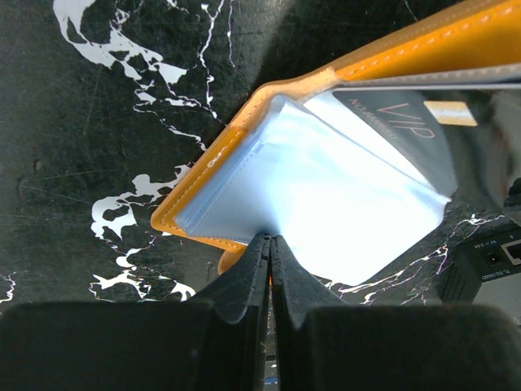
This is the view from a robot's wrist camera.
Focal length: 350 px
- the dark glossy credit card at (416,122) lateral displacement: 4.1 centimetres right.
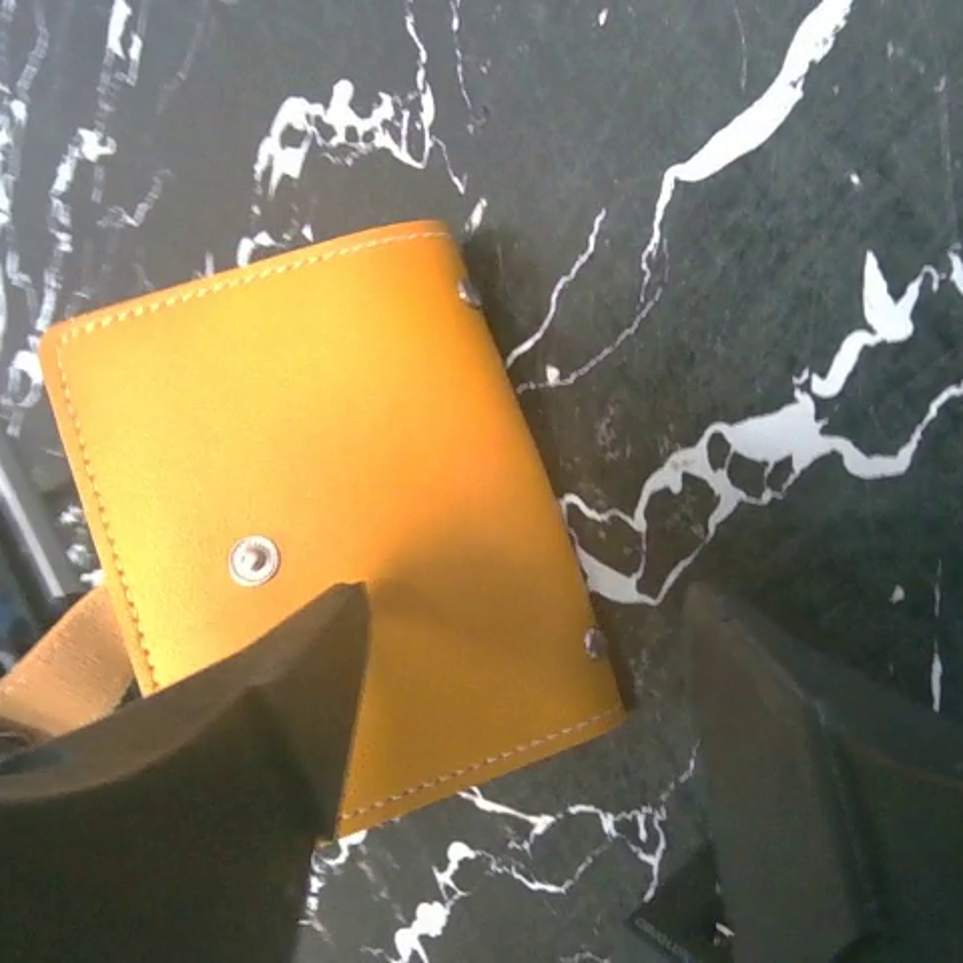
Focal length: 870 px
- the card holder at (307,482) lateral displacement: 3.9 centimetres left.
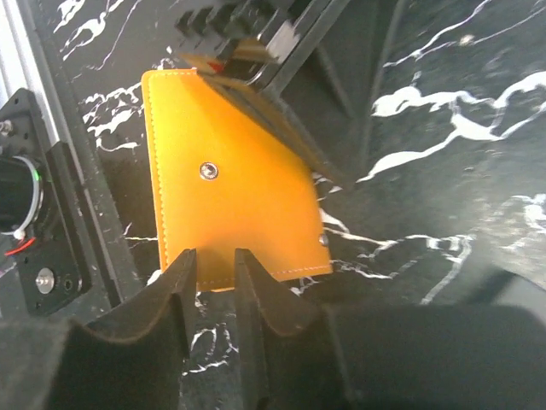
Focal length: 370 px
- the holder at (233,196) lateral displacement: 0.8 centimetres right.
